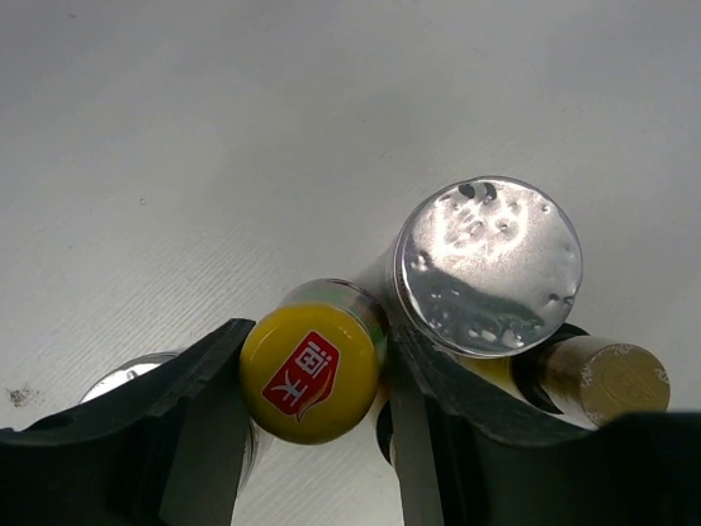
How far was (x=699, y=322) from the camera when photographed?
295 millimetres

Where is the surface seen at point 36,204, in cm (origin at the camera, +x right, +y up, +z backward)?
(-19.5, 3.6, -30.0)

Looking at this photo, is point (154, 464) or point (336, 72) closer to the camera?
point (154, 464)

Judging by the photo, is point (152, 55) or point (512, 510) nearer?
point (512, 510)

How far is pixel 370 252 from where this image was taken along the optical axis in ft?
0.98

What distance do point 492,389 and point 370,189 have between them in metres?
0.22

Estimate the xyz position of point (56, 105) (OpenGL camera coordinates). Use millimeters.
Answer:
(-184, 98, -305)

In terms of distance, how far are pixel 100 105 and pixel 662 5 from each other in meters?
0.35

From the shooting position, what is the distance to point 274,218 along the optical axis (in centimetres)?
30.0

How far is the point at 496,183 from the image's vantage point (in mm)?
154

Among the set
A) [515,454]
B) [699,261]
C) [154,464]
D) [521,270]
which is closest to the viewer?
[515,454]

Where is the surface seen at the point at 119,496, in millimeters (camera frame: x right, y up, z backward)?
(-28, -29, -59)

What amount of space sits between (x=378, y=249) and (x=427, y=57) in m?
0.12

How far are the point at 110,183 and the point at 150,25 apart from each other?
0.10 metres

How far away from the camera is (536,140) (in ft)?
1.00

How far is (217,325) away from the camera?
0.29 meters

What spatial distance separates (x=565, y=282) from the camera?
5.99 inches

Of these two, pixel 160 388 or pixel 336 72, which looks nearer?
pixel 160 388

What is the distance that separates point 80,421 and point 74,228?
0.27m

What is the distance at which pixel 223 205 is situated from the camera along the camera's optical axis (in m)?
0.30

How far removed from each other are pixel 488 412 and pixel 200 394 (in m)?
0.05

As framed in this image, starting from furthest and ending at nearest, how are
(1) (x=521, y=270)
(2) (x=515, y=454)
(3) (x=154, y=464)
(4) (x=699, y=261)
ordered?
(4) (x=699, y=261)
(1) (x=521, y=270)
(3) (x=154, y=464)
(2) (x=515, y=454)

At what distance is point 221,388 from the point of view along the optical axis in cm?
10.5
